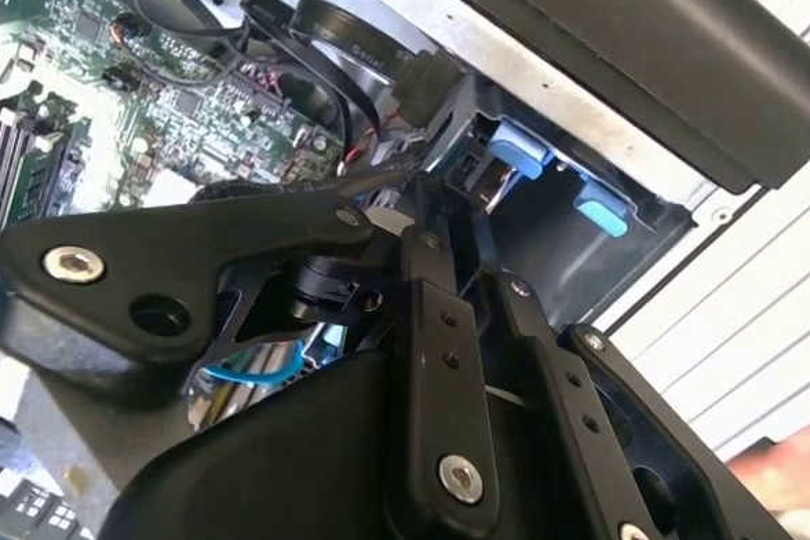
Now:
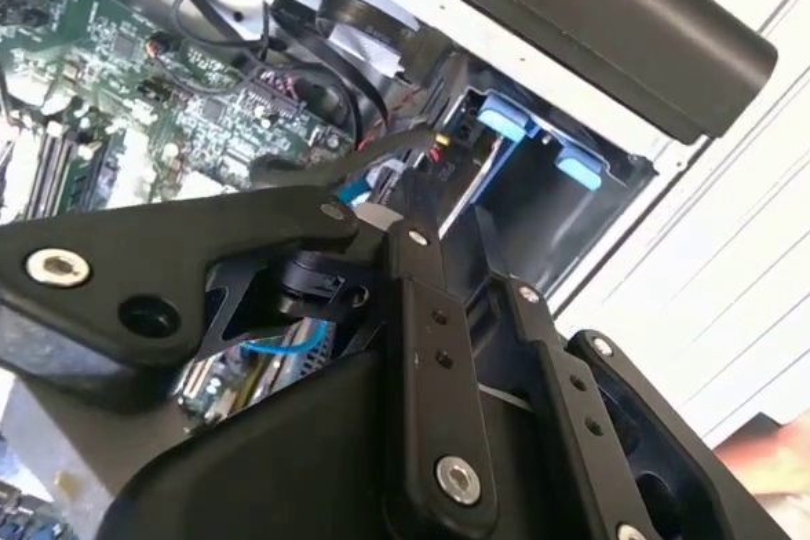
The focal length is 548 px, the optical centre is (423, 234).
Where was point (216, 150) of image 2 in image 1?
[191, 147]
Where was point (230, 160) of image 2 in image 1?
[206, 158]
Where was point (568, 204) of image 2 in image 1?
[582, 240]
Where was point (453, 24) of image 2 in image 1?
[462, 37]
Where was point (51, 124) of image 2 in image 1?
[4, 111]
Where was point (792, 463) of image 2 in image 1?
[780, 485]
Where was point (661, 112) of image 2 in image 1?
[708, 155]
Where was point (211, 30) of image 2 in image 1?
[183, 16]
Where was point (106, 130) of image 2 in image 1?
[69, 119]
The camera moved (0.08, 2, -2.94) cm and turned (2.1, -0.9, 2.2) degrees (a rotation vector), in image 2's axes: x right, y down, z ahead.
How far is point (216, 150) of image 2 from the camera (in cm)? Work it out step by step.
Match in image 1: (191, 147)
Lens distortion: small
Without the rotation = (191, 147) rotated by (-2.1, 0.9, -2.2) degrees = (199, 177)
Shift in y = 177 - 150 = 27 px
Pixels from centre = 177 - 234 = -57 px
Depth = (focal length * move down - pixels from centre * move ahead) / shift = (548 * 2 - (-57) * (-2.94)) / 27 = (1096 - 167.58) / 27 = 928.42 / 27 = 34.4 cm
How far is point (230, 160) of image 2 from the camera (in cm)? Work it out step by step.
Match in image 1: (206, 158)
Lens distortion: small
Without the rotation = (206, 158) rotated by (-2.1, 0.9, -2.2) degrees = (214, 187)
Shift in y = 187 - 160 = 27 px
Pixels from centre = 187 - 234 = -47 px
Depth = (focal length * move down - pixels from centre * move ahead) / shift = (548 * 2 - (-47) * (-2.94)) / 27 = (1096 - 138.18) / 27 = 957.82 / 27 = 35.5 cm
